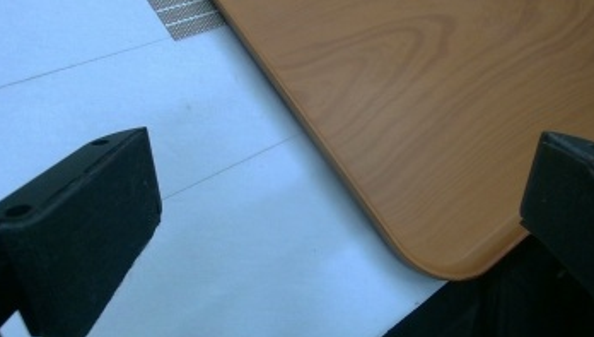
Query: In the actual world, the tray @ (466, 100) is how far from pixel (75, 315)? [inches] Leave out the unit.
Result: 9.2
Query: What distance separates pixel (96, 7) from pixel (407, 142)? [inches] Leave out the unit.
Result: 7.8
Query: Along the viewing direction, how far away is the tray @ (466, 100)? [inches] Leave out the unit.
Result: 9.2
